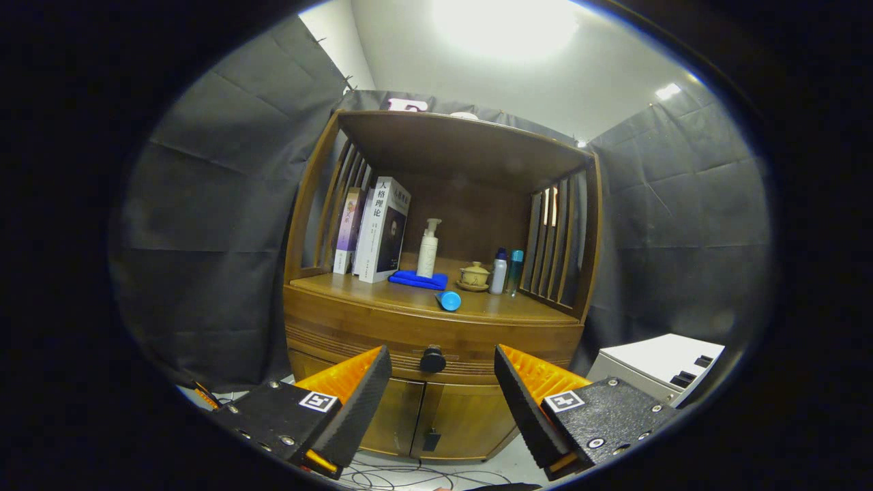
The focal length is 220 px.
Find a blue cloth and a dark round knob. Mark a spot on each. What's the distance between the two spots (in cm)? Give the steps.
Blue cloth: pixel (404, 277), depth ≈ 53.3 cm
Dark round knob: pixel (432, 363), depth ≈ 27.9 cm
Difference across the image ≈ 13.7 cm
Depth difference = 53.3 − 27.9 = 25.4 cm
Straight-line distance = √(difference across the image² + depth difference²) = √(13.7² + 25.4²) = 28.9 cm
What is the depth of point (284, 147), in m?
0.783
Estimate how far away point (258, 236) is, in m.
0.721
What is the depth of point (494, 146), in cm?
42.6
